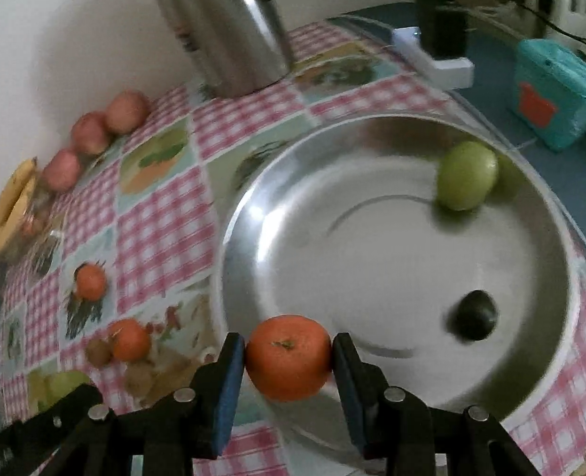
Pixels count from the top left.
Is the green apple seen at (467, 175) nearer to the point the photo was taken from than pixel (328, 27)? Yes
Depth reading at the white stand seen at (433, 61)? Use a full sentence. From the viewpoint of this photo, the white stand seen at (433, 61) is 230 millimetres away.
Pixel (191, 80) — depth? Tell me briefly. The camera's distance to pixel (191, 80) comes out to 410 millimetres.
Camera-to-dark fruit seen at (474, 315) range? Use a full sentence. The camera's distance to the dark fruit seen at (474, 315) comes out to 131 millimetres.
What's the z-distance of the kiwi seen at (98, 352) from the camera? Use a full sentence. The range from the camera to the kiwi seen at (98, 352) is 195 millimetres.
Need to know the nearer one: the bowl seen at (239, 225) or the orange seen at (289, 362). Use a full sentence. Of the two, the bowl seen at (239, 225) and the orange seen at (289, 362), the one nearest the camera is the orange.
